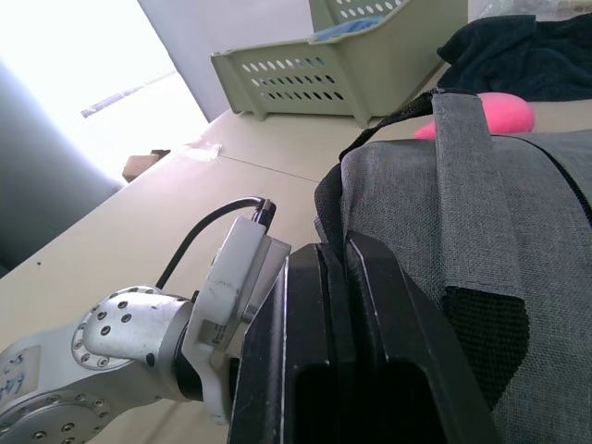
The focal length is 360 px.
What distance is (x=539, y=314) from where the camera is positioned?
9.0 cm

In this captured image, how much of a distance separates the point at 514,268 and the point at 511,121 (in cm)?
26.7

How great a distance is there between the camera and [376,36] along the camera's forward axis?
39.4cm

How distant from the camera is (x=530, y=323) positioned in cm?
8.9

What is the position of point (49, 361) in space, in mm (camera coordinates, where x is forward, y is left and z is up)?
(192, 131, -75)

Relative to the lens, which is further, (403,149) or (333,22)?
(333,22)

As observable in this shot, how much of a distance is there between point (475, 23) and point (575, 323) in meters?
0.429

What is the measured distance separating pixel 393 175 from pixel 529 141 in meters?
0.063

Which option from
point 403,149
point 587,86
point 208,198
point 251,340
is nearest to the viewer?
point 251,340

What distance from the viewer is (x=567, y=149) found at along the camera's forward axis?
0.450 feet

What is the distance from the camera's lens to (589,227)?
10.4cm

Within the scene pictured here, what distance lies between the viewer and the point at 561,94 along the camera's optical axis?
35.8 centimetres

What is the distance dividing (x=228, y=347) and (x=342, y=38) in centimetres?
36.0

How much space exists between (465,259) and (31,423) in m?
0.215

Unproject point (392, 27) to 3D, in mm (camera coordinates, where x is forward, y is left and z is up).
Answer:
(400, -109, 214)

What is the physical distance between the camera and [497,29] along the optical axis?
39.8cm

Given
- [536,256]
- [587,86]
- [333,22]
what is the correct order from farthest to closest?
[333,22] → [587,86] → [536,256]

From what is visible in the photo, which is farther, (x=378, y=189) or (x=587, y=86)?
(x=587, y=86)

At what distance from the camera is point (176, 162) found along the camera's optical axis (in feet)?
2.008

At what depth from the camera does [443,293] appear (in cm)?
8.7

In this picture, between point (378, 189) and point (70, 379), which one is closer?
point (378, 189)

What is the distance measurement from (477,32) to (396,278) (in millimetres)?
448

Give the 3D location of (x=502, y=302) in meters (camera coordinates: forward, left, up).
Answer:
(0.080, -0.046, -0.018)
